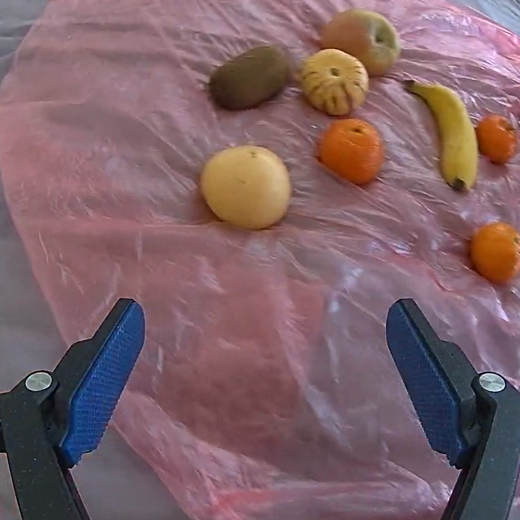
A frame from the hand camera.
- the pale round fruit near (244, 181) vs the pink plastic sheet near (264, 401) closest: the pink plastic sheet
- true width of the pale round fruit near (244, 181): 5 cm
